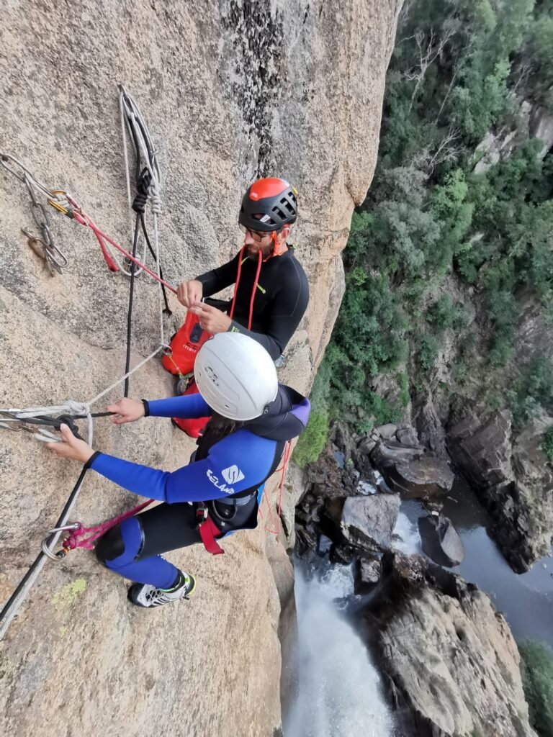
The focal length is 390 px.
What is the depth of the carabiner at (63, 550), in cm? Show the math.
Edges: (77, 522), (51, 560)
Real size ≈ 20.1 cm
Size in pixels = √((77 − 51)² + (560 − 522)²) = 46 px
Distance = focal length × real size ÷ size in pixels = 390 × 20.1 ÷ 46 = 170.4 cm
